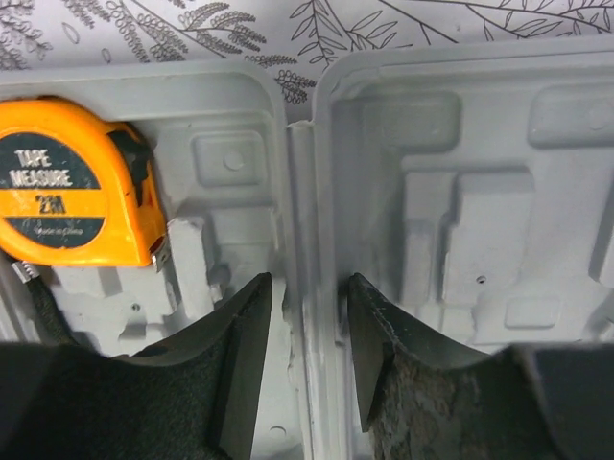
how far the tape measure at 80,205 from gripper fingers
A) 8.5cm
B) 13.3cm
A

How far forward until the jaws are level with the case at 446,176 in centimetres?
1.5cm

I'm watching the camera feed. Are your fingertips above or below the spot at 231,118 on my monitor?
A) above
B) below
B

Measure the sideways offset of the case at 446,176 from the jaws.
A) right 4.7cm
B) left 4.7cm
A

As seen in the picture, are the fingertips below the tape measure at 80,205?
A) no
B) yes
B

